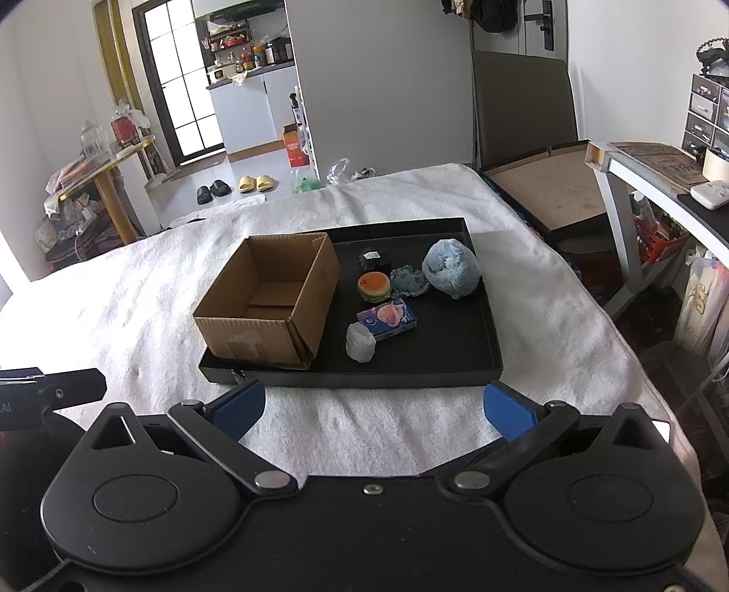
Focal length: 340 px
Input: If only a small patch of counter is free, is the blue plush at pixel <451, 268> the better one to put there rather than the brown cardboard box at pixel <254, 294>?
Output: yes
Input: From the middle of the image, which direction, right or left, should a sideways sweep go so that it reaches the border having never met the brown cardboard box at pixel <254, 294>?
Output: right
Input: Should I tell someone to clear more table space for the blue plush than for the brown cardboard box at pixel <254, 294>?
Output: no
